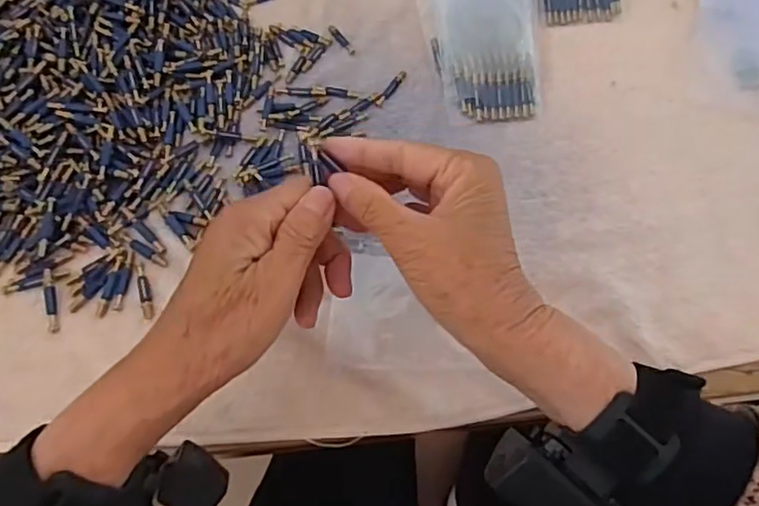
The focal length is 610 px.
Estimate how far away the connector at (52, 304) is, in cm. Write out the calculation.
Endpoints: (47, 268), (55, 332)
Real size ≈ 4.1 cm
Size in pixels = √((55 − 47)² + (332 − 268)²) = 64 px
Depth = focal length × real size ÷ size in pixels = 610 × 4.1 ÷ 64 = 39.1 cm
